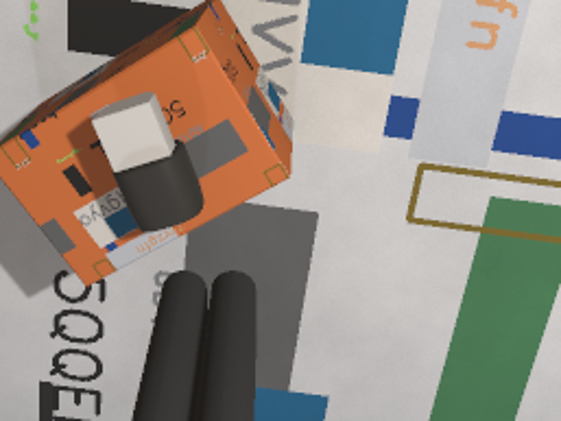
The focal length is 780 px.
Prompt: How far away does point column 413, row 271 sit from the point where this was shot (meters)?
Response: About 0.316 m

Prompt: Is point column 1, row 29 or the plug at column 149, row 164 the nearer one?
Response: The plug at column 149, row 164

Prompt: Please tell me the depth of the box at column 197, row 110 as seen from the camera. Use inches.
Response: About 9.0 in

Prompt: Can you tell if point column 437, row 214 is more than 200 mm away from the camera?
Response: Yes

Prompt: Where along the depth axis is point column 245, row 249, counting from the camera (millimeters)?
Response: About 314 mm

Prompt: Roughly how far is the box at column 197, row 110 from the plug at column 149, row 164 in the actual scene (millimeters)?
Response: About 25 mm

